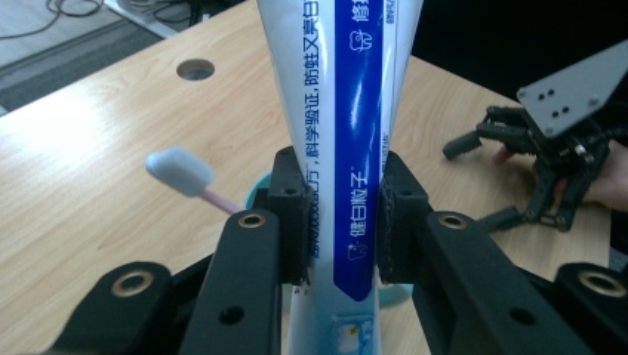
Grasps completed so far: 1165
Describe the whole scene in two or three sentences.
A black gripper holds a blue and white tube with Chinese writing above a light wood table. Behind the tube is part of a light blue-green object, with a pink stick that has a pale rounded end beside it. On the right, a hand is next to another black mechanical gripper with a grey plate, and cables lie on the floor at the top left.
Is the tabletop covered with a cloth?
No, it's bare.
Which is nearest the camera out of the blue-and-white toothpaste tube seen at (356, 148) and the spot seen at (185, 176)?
blue-and-white toothpaste tube
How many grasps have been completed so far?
1165 grasps
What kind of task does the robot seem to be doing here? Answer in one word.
Grasping
